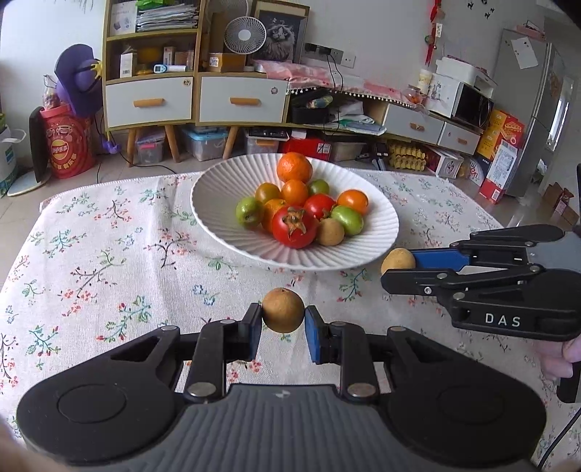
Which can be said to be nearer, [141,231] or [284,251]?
[284,251]

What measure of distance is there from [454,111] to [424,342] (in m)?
1.713

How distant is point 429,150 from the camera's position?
1.471m

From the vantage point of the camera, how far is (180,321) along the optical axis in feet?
0.607

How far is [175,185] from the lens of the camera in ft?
1.060

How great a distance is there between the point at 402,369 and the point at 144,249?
0.233 m

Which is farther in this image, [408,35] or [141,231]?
[408,35]

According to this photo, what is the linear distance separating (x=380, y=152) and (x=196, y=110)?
894 mm

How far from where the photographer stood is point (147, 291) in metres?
0.199

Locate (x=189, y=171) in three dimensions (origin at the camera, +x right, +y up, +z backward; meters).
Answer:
(-0.386, 0.320, -1.043)

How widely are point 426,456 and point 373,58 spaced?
5.512 feet

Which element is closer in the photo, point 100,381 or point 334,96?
point 100,381

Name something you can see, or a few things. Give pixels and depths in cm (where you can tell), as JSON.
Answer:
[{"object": "fridge", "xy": [540, 119]}, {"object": "red bucket", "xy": [70, 145], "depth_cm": 83.2}, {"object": "brown longan", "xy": [283, 309], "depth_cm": 14.1}, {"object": "tablecloth", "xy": [109, 254], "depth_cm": 22.0}, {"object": "white ribbed bowl", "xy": [225, 182], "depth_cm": 28.4}, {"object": "red persimmon", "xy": [294, 226], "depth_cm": 21.1}]

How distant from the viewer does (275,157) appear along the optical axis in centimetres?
33.3

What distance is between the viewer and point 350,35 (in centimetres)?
107.7

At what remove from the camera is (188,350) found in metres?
0.091

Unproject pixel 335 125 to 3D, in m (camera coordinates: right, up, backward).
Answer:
(0.243, 0.563, -1.135)

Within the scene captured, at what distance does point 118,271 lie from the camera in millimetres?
208
